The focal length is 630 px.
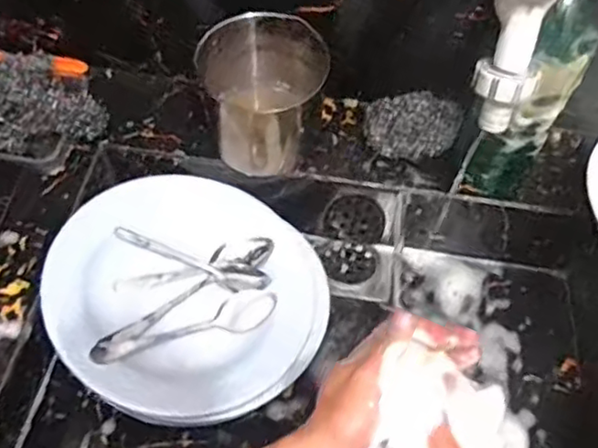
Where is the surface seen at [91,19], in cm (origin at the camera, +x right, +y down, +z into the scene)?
(-21.4, -21.1, 65.2)

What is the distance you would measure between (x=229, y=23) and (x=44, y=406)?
0.406 metres

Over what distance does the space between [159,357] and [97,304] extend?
77mm

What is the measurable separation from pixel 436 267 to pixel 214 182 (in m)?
0.272

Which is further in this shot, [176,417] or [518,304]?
[518,304]

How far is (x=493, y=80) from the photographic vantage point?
0.312m

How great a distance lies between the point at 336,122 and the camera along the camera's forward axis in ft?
2.267

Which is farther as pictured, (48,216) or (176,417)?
(48,216)

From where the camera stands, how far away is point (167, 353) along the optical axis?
589mm

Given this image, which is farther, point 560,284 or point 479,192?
point 560,284

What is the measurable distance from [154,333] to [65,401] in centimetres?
11.8

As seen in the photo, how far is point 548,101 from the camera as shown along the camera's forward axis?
1.745 feet

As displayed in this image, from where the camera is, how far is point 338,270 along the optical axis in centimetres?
72.9

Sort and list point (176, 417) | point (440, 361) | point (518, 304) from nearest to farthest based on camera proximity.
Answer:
point (440, 361) < point (176, 417) < point (518, 304)

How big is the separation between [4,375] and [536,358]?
519 mm

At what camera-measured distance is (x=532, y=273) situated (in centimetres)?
73.1

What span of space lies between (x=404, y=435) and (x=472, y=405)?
0.053 m

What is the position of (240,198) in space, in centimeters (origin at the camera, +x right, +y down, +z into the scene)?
(-6.4, -2.7, 69.1)

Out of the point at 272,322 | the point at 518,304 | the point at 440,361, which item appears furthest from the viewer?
the point at 518,304

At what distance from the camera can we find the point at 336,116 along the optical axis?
27.55 inches

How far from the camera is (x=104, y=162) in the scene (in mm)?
660

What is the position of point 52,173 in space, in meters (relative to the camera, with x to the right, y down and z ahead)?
(-0.249, -0.051, 0.639)

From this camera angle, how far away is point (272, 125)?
0.638 metres
